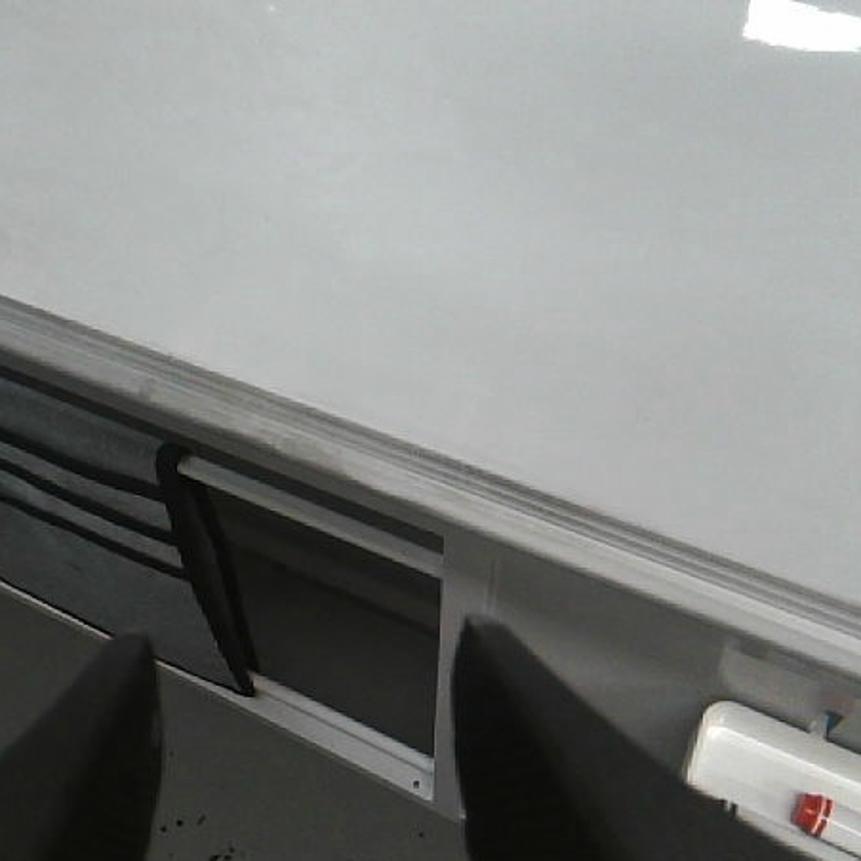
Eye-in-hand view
planar fingertip move to the marker @ x=840, y=827 (meters; count right and down as positive) ... 0.197, 0.185
remaining stroke from the gripper tips to the marker @ x=840, y=827 (meters) ... 0.172
